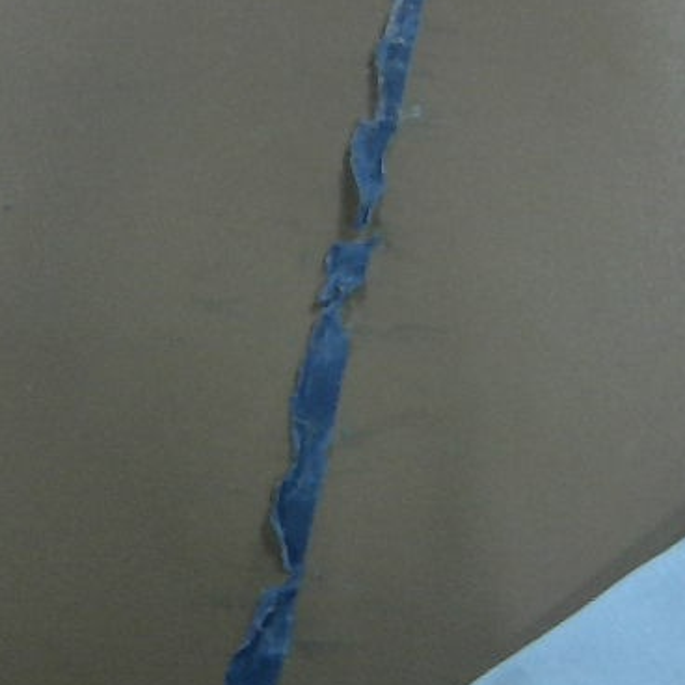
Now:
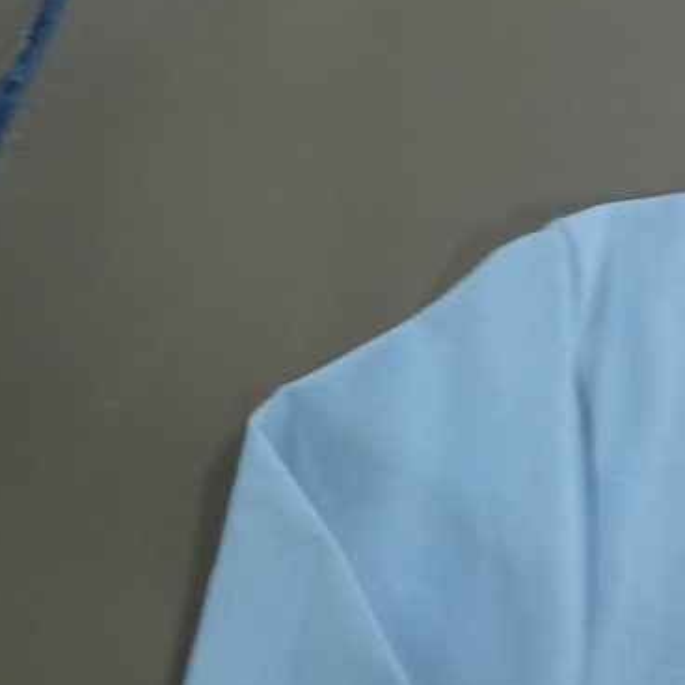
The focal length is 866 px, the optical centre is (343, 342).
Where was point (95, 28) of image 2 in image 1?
out of view
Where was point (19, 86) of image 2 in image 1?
[404, 50]
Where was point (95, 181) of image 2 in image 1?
[528, 159]
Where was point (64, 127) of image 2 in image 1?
[472, 96]
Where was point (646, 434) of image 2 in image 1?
out of view
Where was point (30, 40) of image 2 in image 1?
out of view
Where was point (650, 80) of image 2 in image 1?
out of view
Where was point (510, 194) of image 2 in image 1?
out of view
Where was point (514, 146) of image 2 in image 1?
out of view
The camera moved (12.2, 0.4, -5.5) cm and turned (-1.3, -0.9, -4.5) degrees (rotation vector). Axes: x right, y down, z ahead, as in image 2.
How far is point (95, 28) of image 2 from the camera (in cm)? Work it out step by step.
Same point in image 1: out of view, so can't triangulate
Depth: about 27.0 cm
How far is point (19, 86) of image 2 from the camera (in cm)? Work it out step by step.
Same point in image 1: (404, 50)
Lens distortion: small
Without the rotation = (404, 50) rotated by (1.3, 0.9, 4.5) degrees = (442, 34)
Parallax in x = 442 - 19 = 423 px
Pixels from centre = 442 - 343 = 99 px
Depth = (focal length * move right - pixels from centre * move ahead) / parallax = (866 * 12.2 - 99 * (-5.5)) / 423 = (10565.2 - (-544.5)) / 423 = 11109.7 / 423 = 26.3 cm
